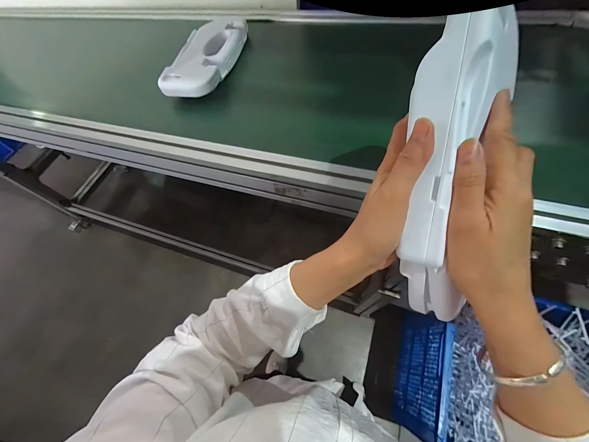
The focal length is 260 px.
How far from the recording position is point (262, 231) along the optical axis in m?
1.613

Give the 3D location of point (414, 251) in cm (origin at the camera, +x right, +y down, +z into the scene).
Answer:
(9.0, 2.3, 19.2)

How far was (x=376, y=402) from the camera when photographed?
3.931 feet

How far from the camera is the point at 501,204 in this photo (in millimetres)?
167

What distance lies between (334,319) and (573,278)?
107.5 cm

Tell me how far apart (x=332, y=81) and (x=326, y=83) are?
18mm

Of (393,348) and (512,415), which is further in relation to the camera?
(393,348)

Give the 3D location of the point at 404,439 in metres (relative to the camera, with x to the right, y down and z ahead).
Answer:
(0.488, 0.969, 1.138)

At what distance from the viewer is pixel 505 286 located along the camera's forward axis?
0.166 meters

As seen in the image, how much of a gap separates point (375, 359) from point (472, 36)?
1405mm

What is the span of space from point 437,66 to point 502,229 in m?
0.120

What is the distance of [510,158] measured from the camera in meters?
0.173

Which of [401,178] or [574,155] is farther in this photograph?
[574,155]

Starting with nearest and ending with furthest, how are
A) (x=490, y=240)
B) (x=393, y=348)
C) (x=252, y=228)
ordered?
1. (x=490, y=240)
2. (x=393, y=348)
3. (x=252, y=228)

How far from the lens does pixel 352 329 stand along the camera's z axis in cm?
132.8

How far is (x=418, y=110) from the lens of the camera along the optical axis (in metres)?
0.188

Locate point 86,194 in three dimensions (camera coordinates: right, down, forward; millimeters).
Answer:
(-1333, -168, 1645)

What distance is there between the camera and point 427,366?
3.339 feet

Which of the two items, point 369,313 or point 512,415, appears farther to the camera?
point 369,313

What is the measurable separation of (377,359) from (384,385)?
11.2cm

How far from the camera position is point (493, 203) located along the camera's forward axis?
0.553 ft

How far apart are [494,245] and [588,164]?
0.750 metres

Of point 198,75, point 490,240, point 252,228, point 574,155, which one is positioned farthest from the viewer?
point 252,228
